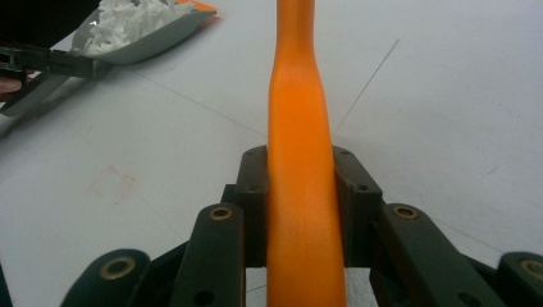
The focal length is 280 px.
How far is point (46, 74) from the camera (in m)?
0.311
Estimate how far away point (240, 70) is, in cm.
26.5
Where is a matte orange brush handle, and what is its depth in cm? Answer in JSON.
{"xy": [304, 261], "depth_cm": 7.4}
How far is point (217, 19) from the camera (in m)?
0.333
